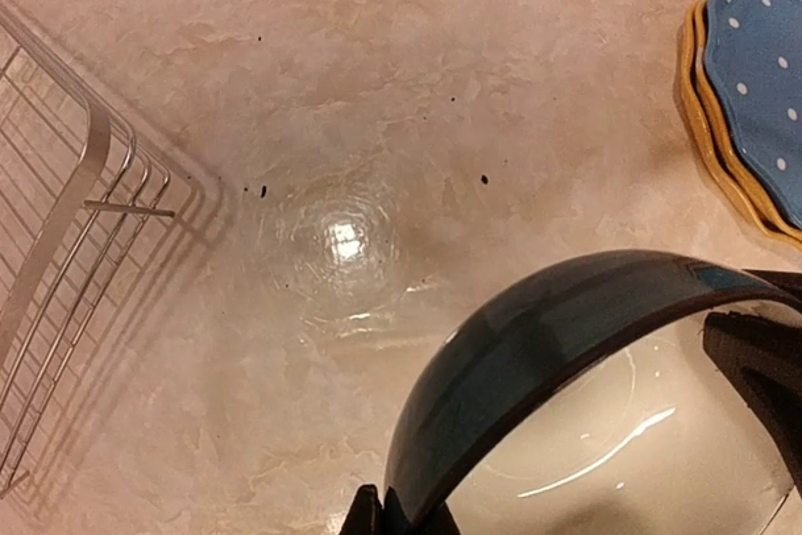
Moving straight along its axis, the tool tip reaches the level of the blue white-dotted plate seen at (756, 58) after 169 mm.
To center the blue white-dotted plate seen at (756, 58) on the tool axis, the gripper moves 218 mm right and 114 mm up.
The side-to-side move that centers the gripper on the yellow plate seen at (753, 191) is 198 mm right.
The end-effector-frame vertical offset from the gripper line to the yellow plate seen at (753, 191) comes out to 39 mm up.
